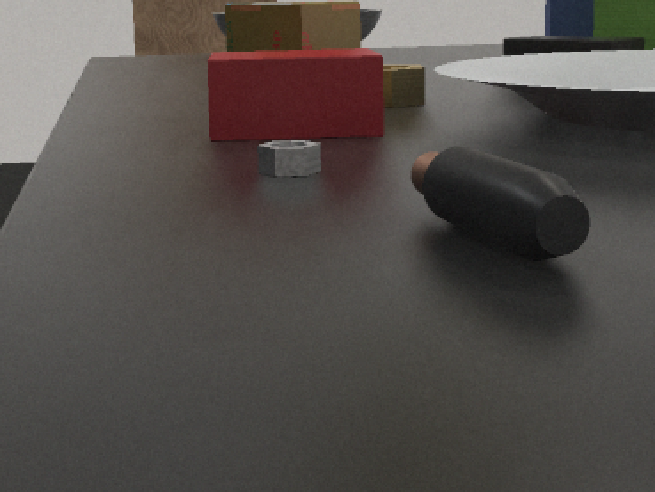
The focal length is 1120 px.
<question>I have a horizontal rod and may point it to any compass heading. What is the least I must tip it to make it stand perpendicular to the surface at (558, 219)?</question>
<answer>0°</answer>
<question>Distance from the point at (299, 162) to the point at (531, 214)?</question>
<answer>97 millimetres</answer>
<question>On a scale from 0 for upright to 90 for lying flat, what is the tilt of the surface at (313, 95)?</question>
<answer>0°</answer>
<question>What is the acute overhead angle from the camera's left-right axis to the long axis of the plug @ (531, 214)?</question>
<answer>73°</answer>
